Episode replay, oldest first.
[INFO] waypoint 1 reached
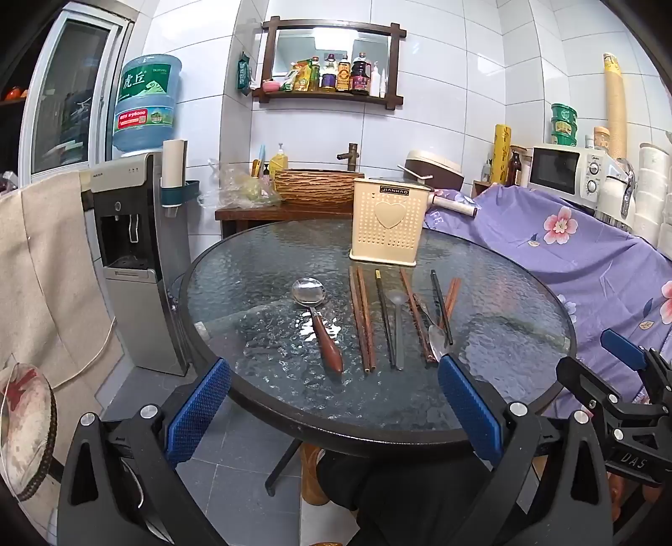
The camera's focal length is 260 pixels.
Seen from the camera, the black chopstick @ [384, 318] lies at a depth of 32.3 cm.
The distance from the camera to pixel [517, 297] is 40.7 cm.
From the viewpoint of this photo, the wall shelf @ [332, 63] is 94.5 cm away.
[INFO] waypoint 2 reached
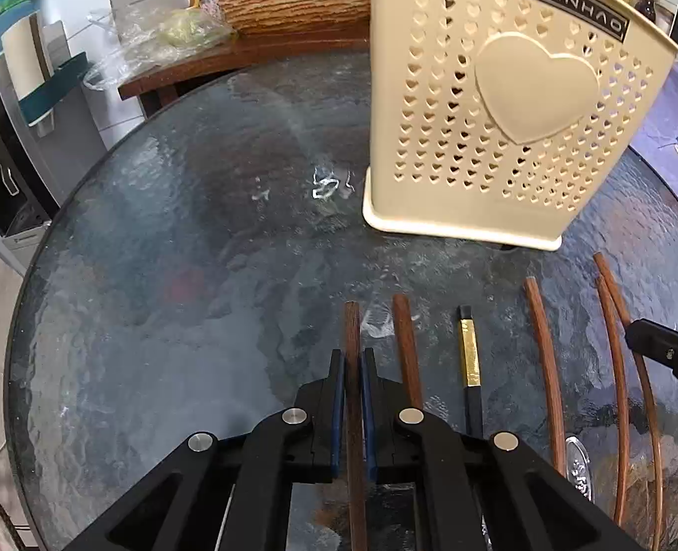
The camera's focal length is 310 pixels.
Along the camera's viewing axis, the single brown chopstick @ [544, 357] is 12.2 cm out.
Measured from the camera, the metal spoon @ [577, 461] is 9.4 cm away.
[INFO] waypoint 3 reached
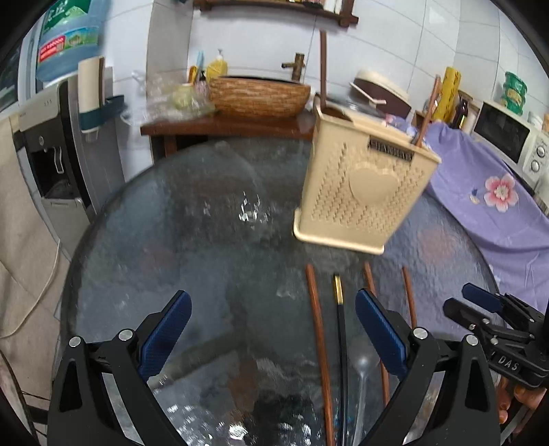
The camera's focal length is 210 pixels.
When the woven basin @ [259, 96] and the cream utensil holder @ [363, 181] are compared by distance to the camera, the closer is the cream utensil holder.
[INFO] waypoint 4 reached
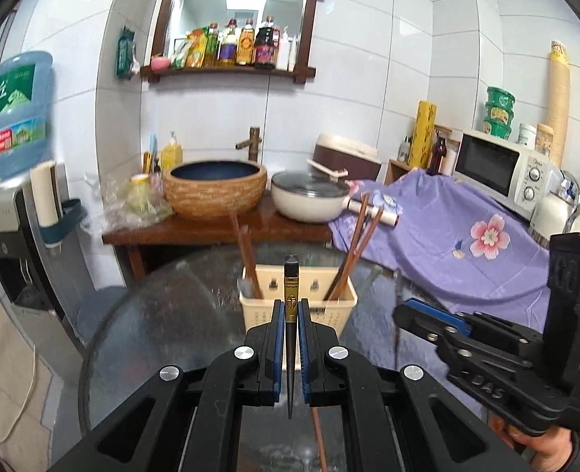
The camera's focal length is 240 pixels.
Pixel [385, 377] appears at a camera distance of 7.0 cm.
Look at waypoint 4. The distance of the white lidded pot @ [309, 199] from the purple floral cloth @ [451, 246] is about 53.5 cm.
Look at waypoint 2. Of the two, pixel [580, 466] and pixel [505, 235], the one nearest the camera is pixel [580, 466].
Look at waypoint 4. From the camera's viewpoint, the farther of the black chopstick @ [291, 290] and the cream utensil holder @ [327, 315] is the cream utensil holder.
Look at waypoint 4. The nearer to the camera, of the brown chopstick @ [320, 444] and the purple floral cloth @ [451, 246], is the brown chopstick.
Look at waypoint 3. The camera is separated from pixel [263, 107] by 58.6 cm.
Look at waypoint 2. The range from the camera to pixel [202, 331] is 14.2 cm.
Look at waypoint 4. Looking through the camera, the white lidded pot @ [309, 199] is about 75.1 cm away.
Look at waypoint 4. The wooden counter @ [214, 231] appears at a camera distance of 72.4 cm.
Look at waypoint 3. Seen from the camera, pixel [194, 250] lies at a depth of 23.3 cm.
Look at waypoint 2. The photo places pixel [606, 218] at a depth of 18.2 cm.
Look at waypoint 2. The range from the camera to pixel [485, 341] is 13.4 cm.
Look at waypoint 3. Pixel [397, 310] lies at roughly 20.6 cm from the camera.
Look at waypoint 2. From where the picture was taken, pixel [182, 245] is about 17.3 cm away.
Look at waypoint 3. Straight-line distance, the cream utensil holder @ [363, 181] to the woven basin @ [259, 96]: 52.2 cm.
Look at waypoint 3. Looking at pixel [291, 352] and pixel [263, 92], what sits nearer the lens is pixel [291, 352].
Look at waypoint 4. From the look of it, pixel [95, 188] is 60.6 cm from the camera.
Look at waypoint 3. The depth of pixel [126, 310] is 16.4 cm.
